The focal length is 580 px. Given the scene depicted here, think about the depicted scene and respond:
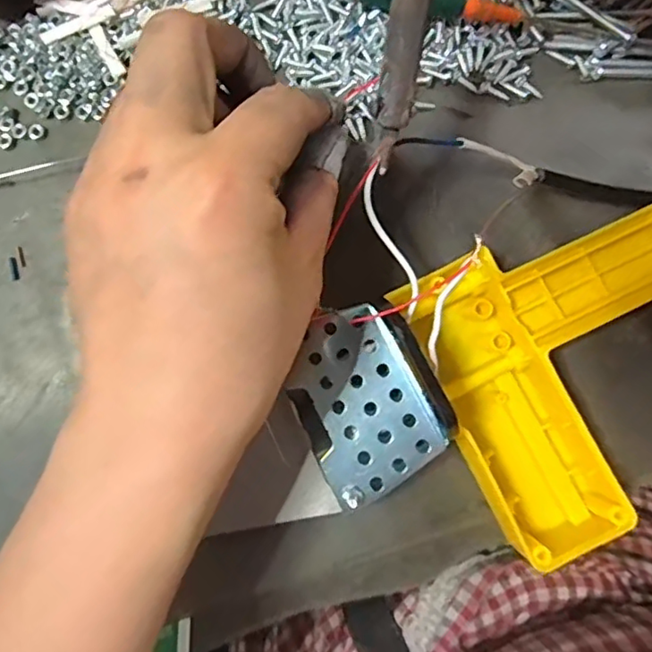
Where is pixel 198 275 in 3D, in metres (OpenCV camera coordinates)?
(-0.030, -0.012, 0.133)

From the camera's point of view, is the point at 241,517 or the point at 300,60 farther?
the point at 300,60

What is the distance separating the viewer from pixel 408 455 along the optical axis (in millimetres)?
226

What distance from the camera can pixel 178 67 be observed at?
0.460 feet

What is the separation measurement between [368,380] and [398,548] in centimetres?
8.4

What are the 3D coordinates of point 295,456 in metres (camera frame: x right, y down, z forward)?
(-0.013, 0.048, 0.228)

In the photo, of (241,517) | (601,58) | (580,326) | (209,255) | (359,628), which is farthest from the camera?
(359,628)

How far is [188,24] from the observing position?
14.2cm

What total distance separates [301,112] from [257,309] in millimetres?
58

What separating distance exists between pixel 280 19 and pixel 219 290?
18.6 cm

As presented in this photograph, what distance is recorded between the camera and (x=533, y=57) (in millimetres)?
277

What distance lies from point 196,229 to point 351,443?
0.124 meters

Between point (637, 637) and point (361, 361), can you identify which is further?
point (637, 637)

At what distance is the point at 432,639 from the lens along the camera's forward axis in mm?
321

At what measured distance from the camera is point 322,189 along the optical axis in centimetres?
17.5

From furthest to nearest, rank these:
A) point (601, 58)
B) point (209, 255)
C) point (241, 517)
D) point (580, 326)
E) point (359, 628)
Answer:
point (359, 628) > point (601, 58) > point (580, 326) > point (241, 517) > point (209, 255)

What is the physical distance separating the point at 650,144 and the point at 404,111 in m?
0.155

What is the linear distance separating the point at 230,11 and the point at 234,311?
0.630 ft

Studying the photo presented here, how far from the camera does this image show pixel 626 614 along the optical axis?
300 millimetres

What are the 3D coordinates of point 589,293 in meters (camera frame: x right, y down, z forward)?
(0.106, -0.015, 0.255)

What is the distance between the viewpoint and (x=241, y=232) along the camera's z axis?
0.136m

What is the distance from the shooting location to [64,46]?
0.812 ft
